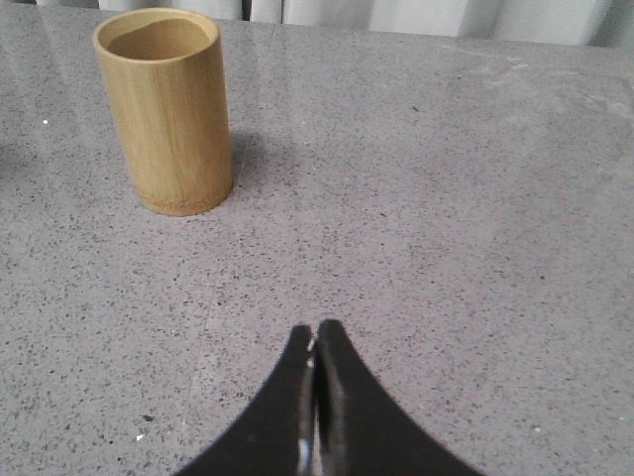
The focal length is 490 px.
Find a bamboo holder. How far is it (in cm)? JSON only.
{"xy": [165, 47], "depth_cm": 36.0}
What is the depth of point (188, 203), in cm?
37.4
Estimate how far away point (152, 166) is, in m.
0.35
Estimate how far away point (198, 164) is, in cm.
35.6
